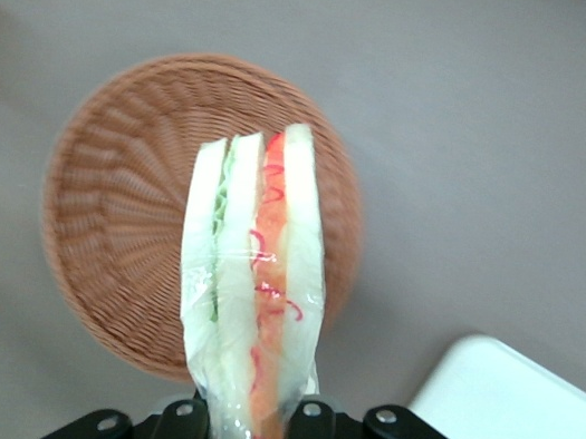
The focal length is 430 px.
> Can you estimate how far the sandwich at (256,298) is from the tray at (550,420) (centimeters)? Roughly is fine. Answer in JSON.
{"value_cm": 41}
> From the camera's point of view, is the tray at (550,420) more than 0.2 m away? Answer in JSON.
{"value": true}
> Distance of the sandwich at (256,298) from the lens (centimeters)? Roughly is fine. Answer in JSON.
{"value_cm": 14}
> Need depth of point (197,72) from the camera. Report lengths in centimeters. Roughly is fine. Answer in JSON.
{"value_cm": 37}
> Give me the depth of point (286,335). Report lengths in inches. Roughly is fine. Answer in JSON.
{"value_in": 5}
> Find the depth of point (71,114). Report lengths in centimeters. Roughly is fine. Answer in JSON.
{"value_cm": 44}
